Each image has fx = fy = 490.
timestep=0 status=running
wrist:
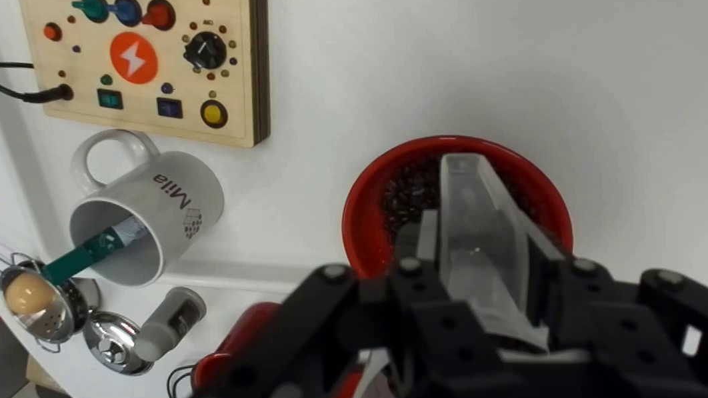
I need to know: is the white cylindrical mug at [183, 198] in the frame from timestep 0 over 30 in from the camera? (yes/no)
No
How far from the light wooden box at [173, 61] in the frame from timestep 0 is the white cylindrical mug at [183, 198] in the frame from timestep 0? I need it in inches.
Around 4.4 in
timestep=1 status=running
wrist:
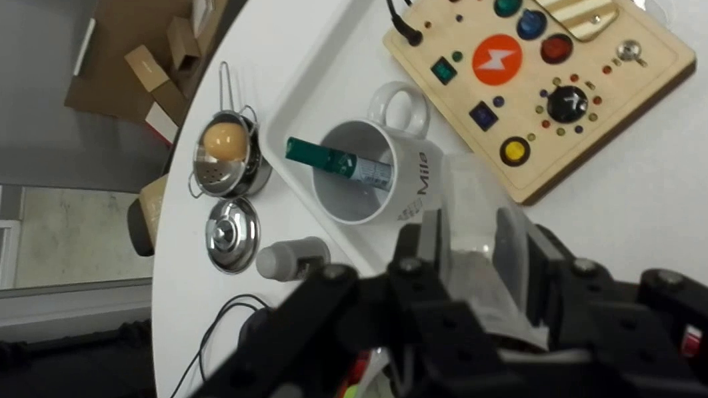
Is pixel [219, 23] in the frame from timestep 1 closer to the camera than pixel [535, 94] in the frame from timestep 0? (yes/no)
No
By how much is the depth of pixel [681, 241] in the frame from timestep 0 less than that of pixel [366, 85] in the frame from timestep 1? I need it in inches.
4.9 in
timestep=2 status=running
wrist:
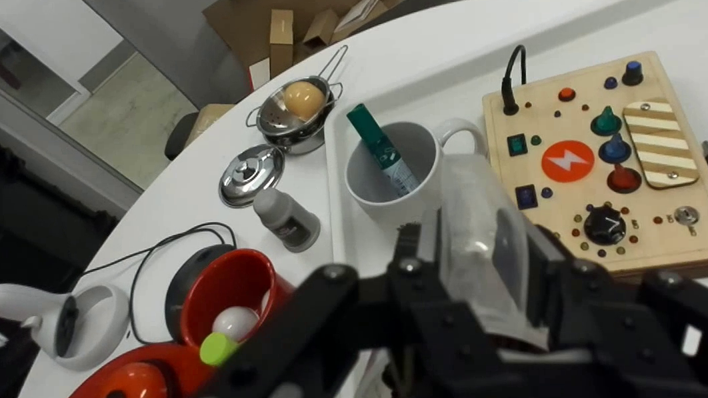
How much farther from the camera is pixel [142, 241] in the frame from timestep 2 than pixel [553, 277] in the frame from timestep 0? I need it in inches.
21.2 in
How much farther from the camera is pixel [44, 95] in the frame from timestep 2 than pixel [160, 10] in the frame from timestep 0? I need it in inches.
107.6 in
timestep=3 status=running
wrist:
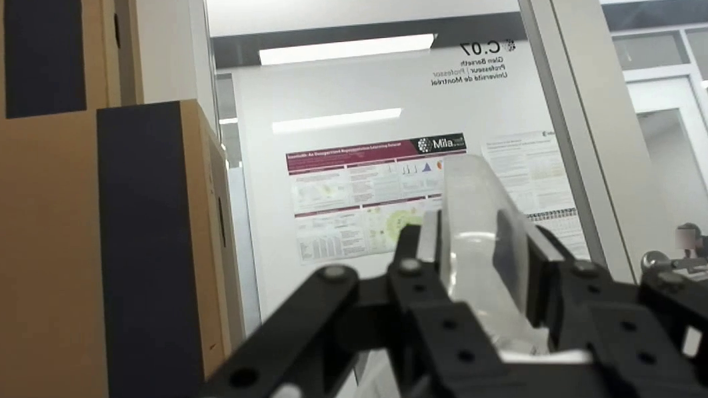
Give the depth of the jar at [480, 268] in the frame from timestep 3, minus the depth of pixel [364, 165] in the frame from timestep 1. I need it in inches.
-10.2 in
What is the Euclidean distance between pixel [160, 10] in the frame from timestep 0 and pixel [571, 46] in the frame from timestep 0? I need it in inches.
Around 11.8 in
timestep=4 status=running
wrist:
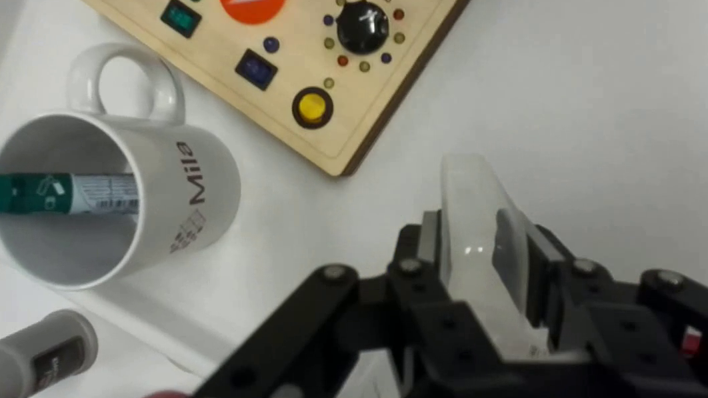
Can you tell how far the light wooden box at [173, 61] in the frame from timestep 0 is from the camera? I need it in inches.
Around 15.3 in
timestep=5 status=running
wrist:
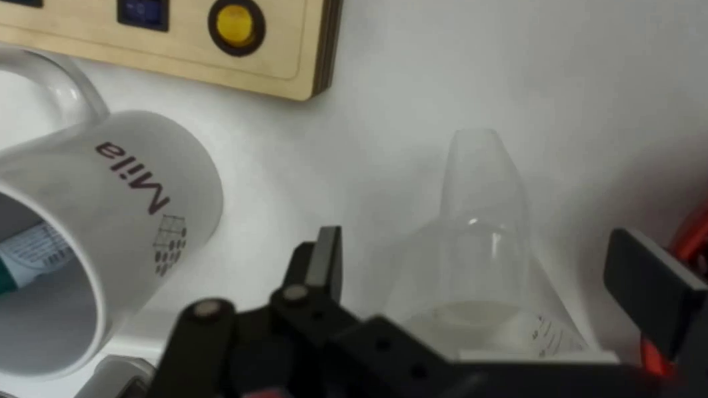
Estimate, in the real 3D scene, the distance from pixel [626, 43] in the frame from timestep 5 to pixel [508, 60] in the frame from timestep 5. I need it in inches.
Around 2.0 in
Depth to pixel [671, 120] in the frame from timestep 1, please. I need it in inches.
Around 13.6 in
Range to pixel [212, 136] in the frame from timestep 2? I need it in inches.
Around 29.0 in
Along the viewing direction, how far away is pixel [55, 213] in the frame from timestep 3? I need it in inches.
Around 34.3 in
